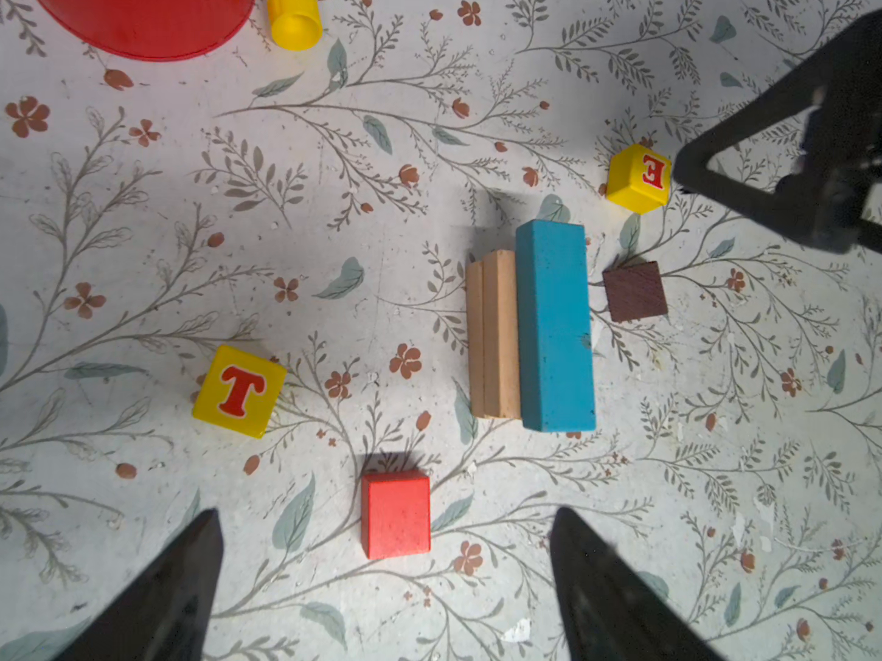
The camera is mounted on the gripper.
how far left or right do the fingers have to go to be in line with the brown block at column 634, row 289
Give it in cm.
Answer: 15.0 right
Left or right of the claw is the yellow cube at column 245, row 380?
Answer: left
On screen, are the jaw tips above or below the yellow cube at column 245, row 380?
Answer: below
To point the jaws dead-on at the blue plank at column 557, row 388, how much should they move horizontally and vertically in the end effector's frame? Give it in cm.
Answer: 7.7 right; 2.6 down
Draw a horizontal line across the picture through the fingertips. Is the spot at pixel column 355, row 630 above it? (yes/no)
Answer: no
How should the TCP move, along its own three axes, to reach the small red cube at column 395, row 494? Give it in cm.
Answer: 0.6 right; 6.9 down; 6.7 forward
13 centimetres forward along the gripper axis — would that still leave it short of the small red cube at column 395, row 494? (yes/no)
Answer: no
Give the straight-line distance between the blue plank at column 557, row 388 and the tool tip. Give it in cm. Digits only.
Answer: 11.6
